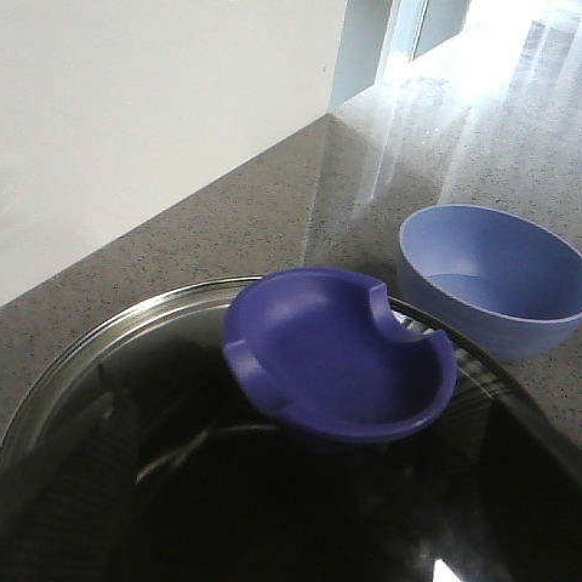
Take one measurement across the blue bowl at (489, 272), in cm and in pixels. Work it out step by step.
True size ≈ 15.0 cm
Opposite edges: (406, 220), (575, 327)
Size in pixels = sqrt((575 - 406)^2 + (327 - 220)^2) = 200 px
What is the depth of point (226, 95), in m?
0.553
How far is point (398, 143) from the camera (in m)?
0.746
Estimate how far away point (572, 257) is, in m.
0.466
